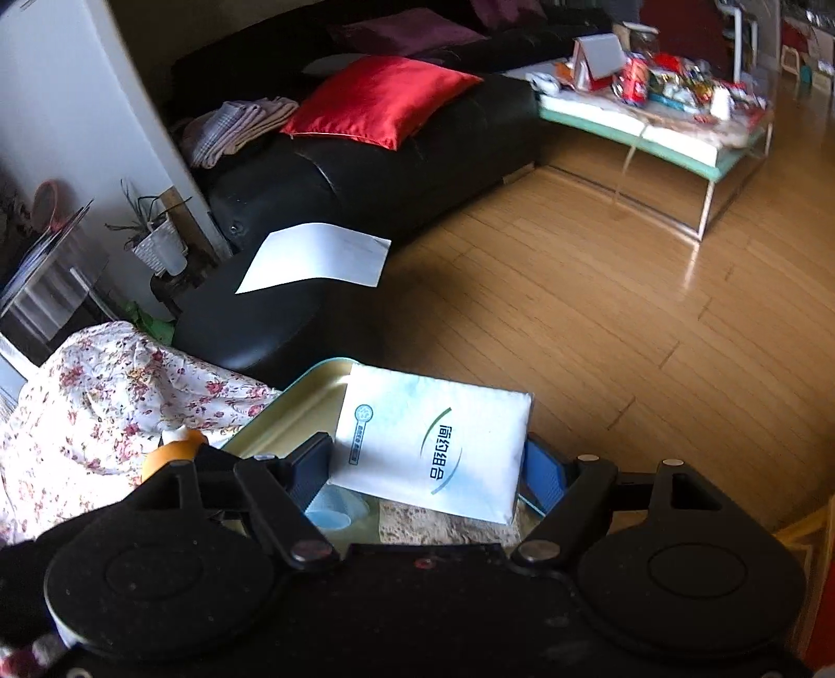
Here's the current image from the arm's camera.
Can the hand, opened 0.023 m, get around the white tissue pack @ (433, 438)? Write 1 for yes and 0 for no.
0
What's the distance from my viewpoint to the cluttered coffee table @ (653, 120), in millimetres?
721 mm.
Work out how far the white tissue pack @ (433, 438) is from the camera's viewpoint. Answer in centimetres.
12.5 cm.
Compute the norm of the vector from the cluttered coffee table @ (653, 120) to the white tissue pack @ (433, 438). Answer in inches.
39.4 in.
